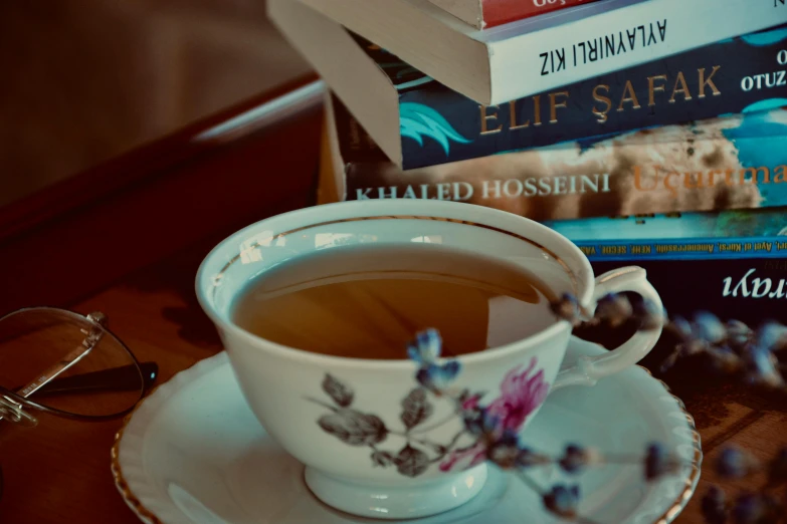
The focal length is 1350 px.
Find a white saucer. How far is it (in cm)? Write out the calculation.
Location: (269, 487)
Edges: (113, 463), (700, 451)
Apparent size = √((700 - 113)² + (463 - 451)²) = 587 px
True size ≈ 14.8 cm
Depth = focal length × true size / apparent size = 1350 × 14.8 / 587 = 34.0 cm
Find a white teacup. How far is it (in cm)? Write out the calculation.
Location: (378, 393)
Edges: (241, 380), (659, 304)
Apparent size = √((659 - 241)² + (380 - 304)²) = 425 px
True size ≈ 10.1 cm
Depth = focal length × true size / apparent size = 1350 × 10.1 / 425 = 32.1 cm
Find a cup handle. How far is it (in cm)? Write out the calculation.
Location: (626, 349)
Edges: (589, 384), (644, 270)
Apparent size = √((644 - 589)² + (384 - 270)²) = 127 px
True size ≈ 3.2 cm
Depth = focal length × true size / apparent size = 1350 × 3.2 / 127 = 34.0 cm
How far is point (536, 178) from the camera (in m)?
0.41
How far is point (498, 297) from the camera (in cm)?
35.8
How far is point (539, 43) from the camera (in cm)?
38.4
